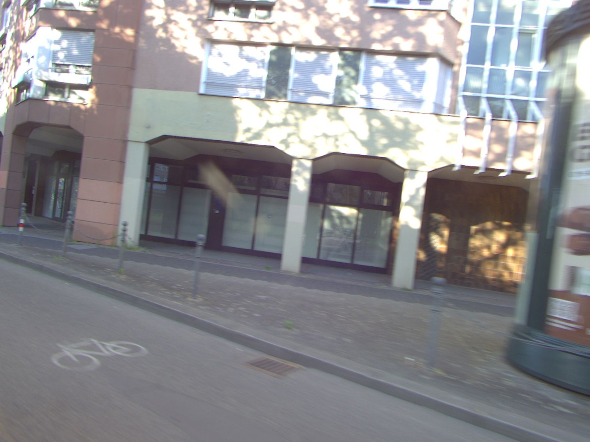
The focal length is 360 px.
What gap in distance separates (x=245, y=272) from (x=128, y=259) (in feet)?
9.91

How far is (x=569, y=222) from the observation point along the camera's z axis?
4146 mm

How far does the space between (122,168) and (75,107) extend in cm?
233

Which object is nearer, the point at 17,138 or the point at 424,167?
the point at 424,167

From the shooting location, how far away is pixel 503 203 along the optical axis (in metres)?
11.8

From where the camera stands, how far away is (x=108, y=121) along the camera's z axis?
11019mm

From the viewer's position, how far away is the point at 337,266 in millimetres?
12754

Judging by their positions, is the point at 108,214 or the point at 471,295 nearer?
the point at 471,295

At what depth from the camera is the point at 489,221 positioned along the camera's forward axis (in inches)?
465

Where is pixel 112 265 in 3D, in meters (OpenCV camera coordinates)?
(-4.23, 0.99, 8.51)

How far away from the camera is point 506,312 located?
822cm

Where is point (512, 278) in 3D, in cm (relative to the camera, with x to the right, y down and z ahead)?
(708, 180, 1168)

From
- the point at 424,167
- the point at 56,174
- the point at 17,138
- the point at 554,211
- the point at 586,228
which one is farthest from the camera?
the point at 56,174

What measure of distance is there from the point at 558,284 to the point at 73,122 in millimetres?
12576

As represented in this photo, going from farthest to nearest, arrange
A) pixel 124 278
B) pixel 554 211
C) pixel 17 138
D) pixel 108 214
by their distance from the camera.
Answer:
pixel 17 138
pixel 108 214
pixel 124 278
pixel 554 211

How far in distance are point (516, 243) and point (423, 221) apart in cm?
301

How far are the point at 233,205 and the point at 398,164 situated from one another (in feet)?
20.4

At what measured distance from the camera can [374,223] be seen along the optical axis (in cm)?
1266

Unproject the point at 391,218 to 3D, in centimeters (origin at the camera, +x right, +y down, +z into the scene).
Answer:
(337, -8, 1257)

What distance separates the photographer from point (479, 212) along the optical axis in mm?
11888

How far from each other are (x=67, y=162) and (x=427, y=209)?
641 inches

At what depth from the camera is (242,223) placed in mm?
13385
